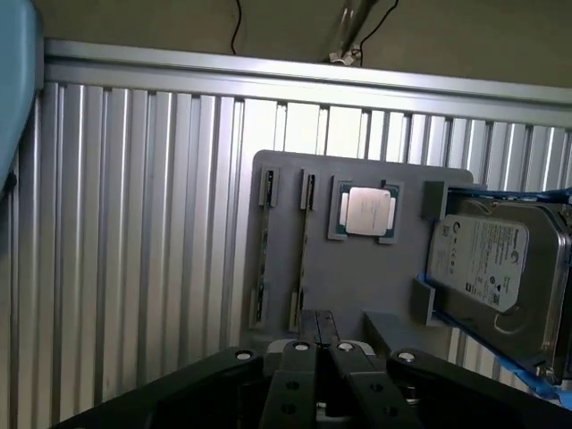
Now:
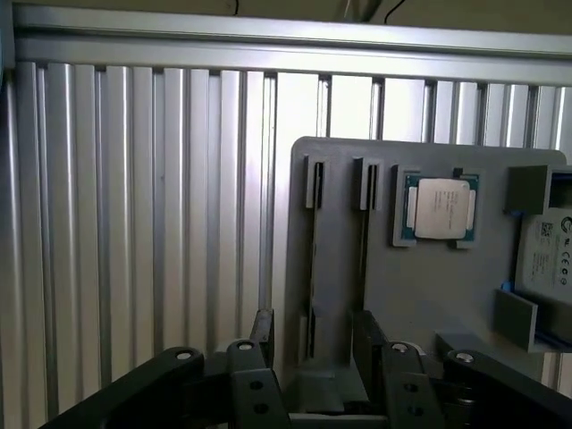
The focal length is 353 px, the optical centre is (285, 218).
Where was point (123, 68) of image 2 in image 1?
[125, 90]
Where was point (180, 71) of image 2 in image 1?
[169, 94]
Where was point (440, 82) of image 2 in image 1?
[374, 111]
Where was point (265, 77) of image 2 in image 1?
[235, 101]
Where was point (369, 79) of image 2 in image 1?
[317, 106]
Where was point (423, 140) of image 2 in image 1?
[358, 155]
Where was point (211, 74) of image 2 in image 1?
[193, 97]
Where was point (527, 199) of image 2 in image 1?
[433, 207]
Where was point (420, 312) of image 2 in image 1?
[351, 293]
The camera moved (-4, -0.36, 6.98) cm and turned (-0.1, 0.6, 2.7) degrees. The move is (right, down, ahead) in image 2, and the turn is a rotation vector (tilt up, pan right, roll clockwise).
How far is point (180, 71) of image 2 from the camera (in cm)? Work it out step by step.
Match in image 1: (169, 94)
Lens distortion: small
Without the rotation = (169, 94) rotated by (0.1, -0.6, -2.7) degrees = (159, 99)
Shift in y = 99 - 71 = 28 px
Pixels from centre = 99 - 218 = -119 px
Depth = (focal length * move down - pixels from centre * move ahead) / shift = (353 * (-0.36) - (-119) * 6.98) / 28 = (-127.08 - (-830.62)) / 28 = 703.54 / 28 = 25.1 cm
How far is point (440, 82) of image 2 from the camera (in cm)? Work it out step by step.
Match in image 1: (374, 111)
Lens distortion: small
Without the rotation = (374, 111) rotated by (0.1, -0.6, -2.7) degrees = (365, 107)
Shift in x = 365 - 440 = -75 px
Pixels from centre = 365 - 285 = 80 px
Depth = (focal length * move right - pixels from centre * move ahead) / shift = (353 * (-4) - 80 * 6.98) / (-75) = (-1412 - 558.4) / (-75) = -1970.4 / (-75) = 26.3 cm
